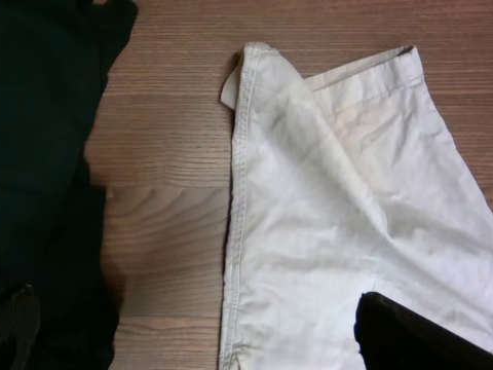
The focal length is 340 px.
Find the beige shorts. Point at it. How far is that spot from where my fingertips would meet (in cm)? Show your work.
Where the fingertips would meet: at (196, 304), depth ≈ 9.5 cm
Beige shorts: at (364, 217), depth ≈ 33.0 cm
Forward = object depth - fingertip depth = 33.0 - 9.5 = 23.5 cm
Right of the fingertips ≈ 16.4 cm
Down from the fingertips ≈ -0.3 cm
Distance = sqrt(forward^2 + right^2 + down^2) = sqrt(23.5^2 + 16.4^2 + (-0.3)^2) = 28.7 cm
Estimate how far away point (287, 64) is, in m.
0.32
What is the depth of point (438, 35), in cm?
33.5
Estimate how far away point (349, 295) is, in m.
0.33
